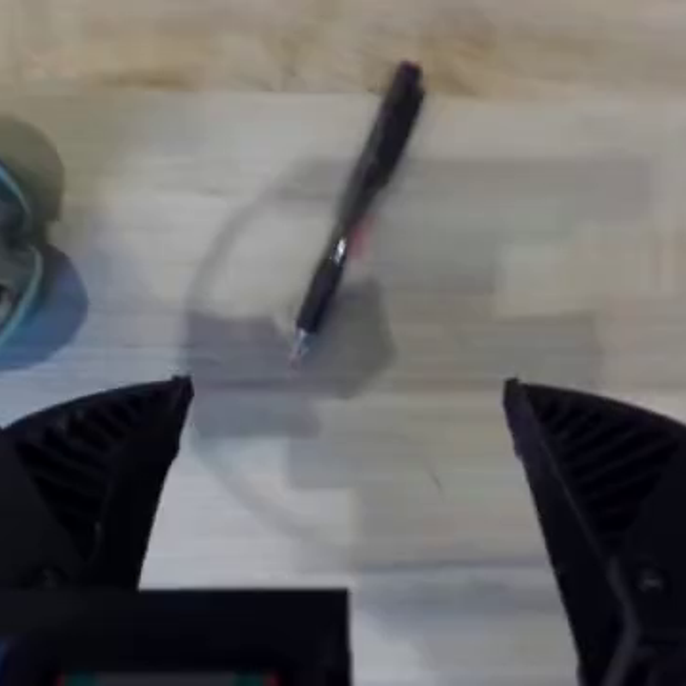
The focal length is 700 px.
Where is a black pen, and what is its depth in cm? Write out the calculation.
Pixel: (404, 94)
Endpoints: (293, 361), (418, 66)
Size in pixels = sqrt((418 - 293)**2 + (361 - 66)**2) = 320 px
Physical size ~ 14.2 cm
Depth = focal length * physical size / size in pixels = 700 * 14.2 / 320 = 31.1 cm
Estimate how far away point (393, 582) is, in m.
0.337
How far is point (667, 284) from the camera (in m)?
0.327
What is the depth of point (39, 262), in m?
0.294
